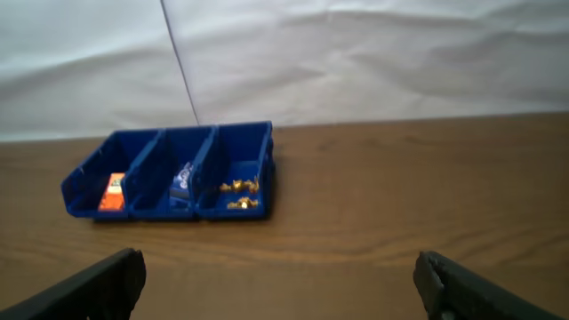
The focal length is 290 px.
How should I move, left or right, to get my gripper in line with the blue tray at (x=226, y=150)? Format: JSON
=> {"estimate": "left"}
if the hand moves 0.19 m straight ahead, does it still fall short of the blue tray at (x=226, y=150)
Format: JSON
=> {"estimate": true}
